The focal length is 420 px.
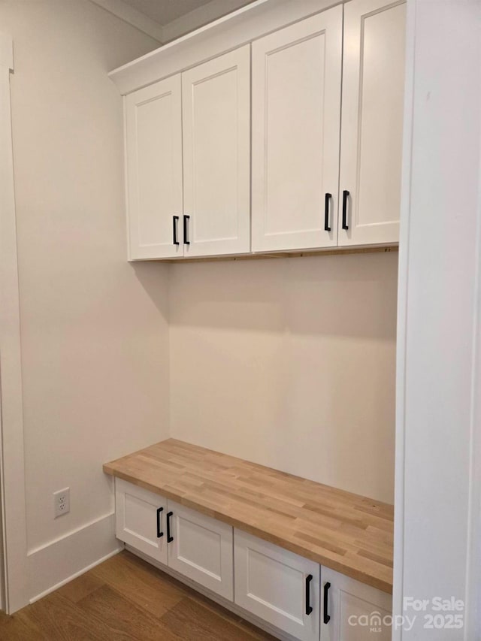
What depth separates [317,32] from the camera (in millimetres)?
1516

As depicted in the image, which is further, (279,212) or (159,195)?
(159,195)

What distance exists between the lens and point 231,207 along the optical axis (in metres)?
1.82

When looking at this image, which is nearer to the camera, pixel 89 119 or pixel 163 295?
pixel 89 119

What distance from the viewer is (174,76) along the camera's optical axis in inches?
76.8

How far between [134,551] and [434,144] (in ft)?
7.58

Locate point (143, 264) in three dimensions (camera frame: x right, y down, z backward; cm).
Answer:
(-54, -32, -232)

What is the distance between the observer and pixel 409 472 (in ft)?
3.26

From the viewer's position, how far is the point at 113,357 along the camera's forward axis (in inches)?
86.4

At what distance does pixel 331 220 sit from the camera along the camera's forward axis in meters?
1.53

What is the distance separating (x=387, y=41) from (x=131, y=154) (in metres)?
1.33

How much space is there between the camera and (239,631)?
1711 mm

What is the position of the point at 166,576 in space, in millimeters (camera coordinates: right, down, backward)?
(-364, 1259, -2041)

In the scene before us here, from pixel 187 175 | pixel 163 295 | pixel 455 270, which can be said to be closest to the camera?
pixel 455 270

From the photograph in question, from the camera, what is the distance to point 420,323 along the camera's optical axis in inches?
38.4

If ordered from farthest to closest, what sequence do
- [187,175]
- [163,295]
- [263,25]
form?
[163,295] → [187,175] → [263,25]

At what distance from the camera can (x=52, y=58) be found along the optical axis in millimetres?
1868

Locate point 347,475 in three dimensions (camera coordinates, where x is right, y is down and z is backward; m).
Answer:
(0.48, 0.70, -1.87)

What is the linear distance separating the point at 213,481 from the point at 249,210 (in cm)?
125

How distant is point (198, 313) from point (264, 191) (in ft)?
2.91

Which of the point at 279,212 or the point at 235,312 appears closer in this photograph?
the point at 279,212

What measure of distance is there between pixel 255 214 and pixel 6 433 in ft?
4.60

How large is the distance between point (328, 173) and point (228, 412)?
1.33m
